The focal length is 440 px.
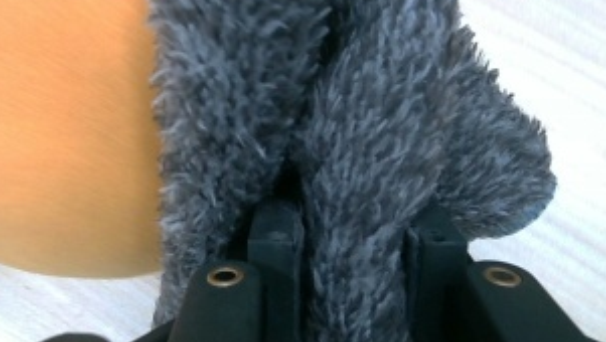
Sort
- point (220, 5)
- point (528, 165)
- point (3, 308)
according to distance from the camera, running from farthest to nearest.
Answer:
point (3, 308)
point (528, 165)
point (220, 5)

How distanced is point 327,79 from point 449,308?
4.4 cm

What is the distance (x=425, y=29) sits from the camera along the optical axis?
2.87 inches

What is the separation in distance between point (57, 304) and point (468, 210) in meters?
0.134

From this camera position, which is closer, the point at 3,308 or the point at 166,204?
the point at 166,204

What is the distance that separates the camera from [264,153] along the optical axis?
0.269 ft

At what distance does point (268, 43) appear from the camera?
75mm

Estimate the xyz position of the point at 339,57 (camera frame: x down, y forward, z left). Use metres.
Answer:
(-0.019, 0.075, -0.006)

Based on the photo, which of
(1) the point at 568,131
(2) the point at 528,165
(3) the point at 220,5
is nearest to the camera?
(3) the point at 220,5

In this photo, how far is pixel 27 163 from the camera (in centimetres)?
9.8

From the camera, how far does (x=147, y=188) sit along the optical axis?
0.300 ft

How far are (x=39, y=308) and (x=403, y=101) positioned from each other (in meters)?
0.140

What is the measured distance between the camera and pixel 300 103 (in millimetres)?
80

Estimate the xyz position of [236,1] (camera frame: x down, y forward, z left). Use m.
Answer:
(-0.028, 0.072, 0.011)

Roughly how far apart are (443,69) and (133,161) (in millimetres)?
62

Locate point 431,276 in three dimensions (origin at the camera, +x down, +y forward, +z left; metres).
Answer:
(0.018, 0.074, -0.022)

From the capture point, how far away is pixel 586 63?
0.180 m

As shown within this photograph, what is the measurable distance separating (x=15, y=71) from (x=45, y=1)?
0.016 meters

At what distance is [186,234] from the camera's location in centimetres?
8.5

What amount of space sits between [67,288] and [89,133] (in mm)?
75

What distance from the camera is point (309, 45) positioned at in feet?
0.249

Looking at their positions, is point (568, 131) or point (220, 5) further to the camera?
point (568, 131)

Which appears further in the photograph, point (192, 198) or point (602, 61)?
point (602, 61)
